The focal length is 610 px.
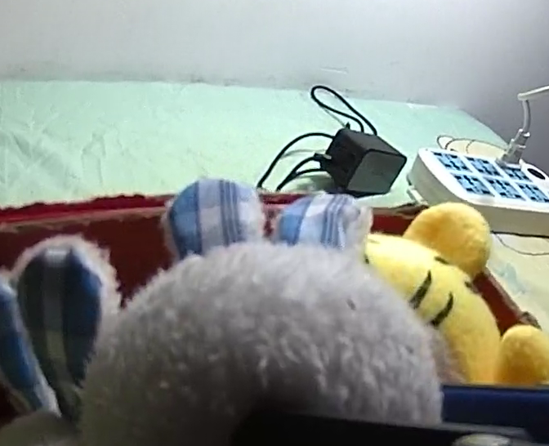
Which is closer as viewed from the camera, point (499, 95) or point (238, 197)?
point (238, 197)

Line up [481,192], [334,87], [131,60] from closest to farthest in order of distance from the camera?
[481,192] < [131,60] < [334,87]

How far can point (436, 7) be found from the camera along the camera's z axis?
2.229 feet

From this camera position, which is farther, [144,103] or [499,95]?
[499,95]

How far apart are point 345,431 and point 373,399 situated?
0.047 feet

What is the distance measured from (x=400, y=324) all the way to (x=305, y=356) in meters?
0.024

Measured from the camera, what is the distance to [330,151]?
49.8cm

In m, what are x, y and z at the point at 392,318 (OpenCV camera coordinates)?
(0.023, 0.019, 0.117)

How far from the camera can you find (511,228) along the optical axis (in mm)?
533

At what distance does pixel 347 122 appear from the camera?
641 mm

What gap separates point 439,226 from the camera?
225mm

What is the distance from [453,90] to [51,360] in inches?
28.26

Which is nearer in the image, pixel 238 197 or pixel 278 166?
pixel 238 197

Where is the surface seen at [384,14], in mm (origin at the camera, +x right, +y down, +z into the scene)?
(118, -244, 663)

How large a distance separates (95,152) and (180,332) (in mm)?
390

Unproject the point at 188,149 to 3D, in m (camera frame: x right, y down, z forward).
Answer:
(-0.072, -0.064, 0.509)

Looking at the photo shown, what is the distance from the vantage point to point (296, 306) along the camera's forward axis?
110mm

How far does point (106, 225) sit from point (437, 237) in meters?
0.119

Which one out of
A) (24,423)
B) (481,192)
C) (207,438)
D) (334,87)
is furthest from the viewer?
(334,87)

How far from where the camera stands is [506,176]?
1.866ft

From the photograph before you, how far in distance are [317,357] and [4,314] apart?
92 mm

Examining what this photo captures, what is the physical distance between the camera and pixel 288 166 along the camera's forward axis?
20.65 inches

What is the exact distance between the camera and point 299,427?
0.320ft
